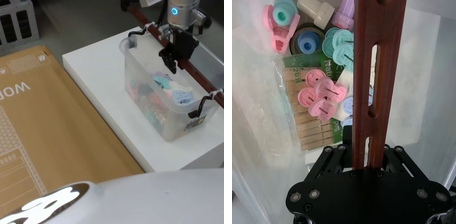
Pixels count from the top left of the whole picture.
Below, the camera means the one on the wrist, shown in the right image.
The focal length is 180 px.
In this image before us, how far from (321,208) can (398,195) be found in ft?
0.150

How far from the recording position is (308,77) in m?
0.230

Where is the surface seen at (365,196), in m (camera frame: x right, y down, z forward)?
(0.013, 0.050, 0.108)

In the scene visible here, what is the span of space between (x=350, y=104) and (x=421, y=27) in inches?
5.53

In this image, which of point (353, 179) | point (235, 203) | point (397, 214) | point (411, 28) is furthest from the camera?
point (235, 203)

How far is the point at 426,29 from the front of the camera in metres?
0.242

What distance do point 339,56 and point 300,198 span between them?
6.03 inches

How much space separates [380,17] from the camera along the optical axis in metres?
0.085

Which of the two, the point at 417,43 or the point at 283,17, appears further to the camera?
the point at 417,43

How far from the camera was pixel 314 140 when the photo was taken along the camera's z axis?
0.282 metres

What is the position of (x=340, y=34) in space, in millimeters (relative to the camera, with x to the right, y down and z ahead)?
(-3, -83, 195)

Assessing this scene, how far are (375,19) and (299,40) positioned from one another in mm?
145

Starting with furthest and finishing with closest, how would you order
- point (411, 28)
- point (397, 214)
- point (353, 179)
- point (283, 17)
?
point (411, 28) → point (283, 17) → point (353, 179) → point (397, 214)

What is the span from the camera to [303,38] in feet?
0.678

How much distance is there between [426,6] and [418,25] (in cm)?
2.3

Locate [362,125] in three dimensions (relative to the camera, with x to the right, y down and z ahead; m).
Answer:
(0.011, 0.009, 0.114)

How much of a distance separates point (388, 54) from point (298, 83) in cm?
15.9

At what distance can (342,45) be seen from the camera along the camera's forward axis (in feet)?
0.656

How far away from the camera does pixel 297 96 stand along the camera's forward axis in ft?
0.777

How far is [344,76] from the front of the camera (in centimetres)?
22.7

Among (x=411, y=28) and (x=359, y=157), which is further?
(x=411, y=28)

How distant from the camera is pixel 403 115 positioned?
0.324 meters

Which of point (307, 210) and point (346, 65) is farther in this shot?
point (346, 65)
